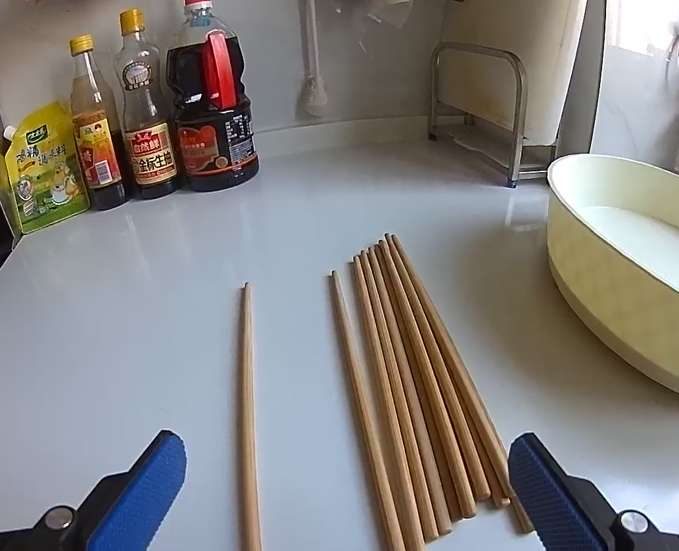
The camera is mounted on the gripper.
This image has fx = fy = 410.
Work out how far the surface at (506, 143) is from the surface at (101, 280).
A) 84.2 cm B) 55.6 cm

B)

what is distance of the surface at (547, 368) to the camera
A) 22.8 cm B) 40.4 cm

A)

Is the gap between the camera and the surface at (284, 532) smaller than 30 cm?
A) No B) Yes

B)

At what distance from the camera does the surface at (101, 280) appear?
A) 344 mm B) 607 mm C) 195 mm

A)

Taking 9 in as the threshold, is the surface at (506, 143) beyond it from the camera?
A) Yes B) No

A)

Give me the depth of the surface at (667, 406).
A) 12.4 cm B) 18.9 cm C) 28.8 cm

B)

